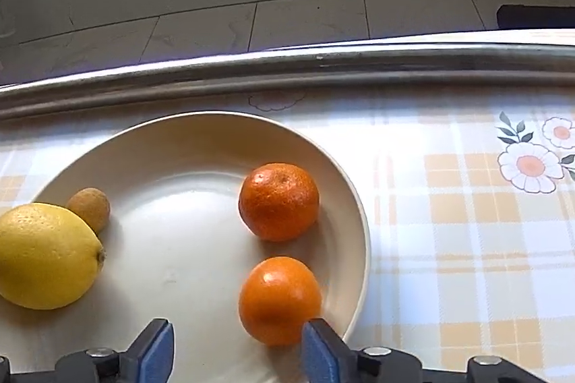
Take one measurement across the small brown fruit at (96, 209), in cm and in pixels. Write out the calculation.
Physical size: about 2.4 cm
Opposite edges: (77, 193), (108, 220)
Size in the image = sqrt((108 - 77)^2 + (220 - 193)^2) = 41 px
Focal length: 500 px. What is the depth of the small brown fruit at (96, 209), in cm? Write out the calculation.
Distance from the camera = focal length * physical size / size in the image = 500 * 2.4 / 41 = 29.3 cm
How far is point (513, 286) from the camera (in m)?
0.210
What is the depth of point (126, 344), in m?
0.237
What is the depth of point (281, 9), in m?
1.287
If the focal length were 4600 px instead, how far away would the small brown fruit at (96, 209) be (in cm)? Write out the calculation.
Distance from the camera = focal length * physical size / size in the image = 4600 * 2.4 / 41 = 269.3 cm
